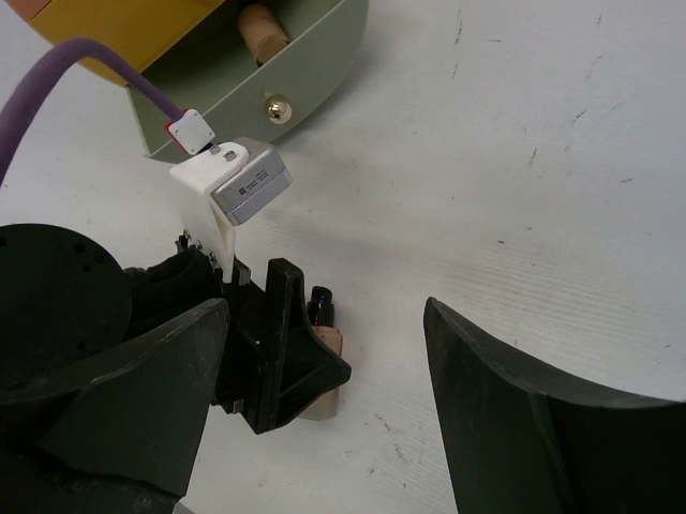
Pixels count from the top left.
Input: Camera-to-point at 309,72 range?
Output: about 0.334 m
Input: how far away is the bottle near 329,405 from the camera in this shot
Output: about 0.318 m
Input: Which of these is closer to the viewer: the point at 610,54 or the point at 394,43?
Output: the point at 610,54
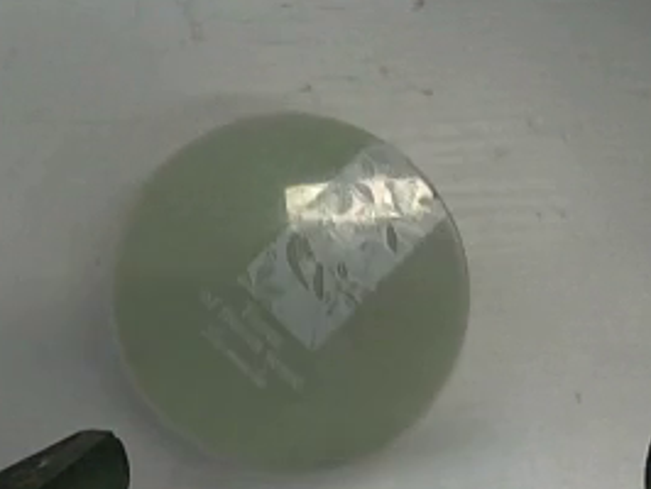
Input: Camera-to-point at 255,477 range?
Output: about 0.230 m
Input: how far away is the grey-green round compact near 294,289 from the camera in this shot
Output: about 0.203 m
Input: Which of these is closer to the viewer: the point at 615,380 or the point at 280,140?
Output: the point at 280,140
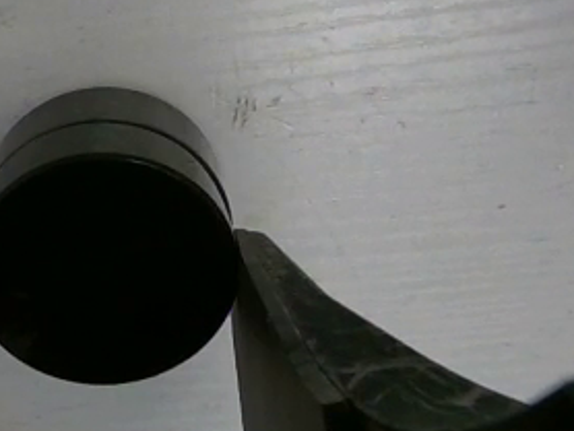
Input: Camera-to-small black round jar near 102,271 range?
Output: about 0.131 m
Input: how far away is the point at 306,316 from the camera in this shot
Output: about 0.102 m
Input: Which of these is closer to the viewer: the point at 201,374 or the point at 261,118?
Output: the point at 261,118
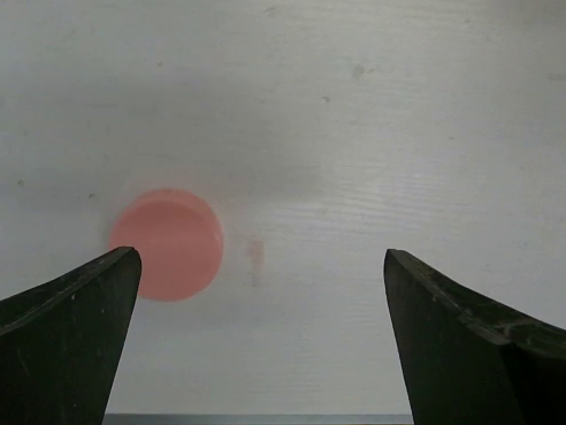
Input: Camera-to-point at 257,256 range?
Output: about 0.242 m
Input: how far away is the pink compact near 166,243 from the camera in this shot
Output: about 0.218 m
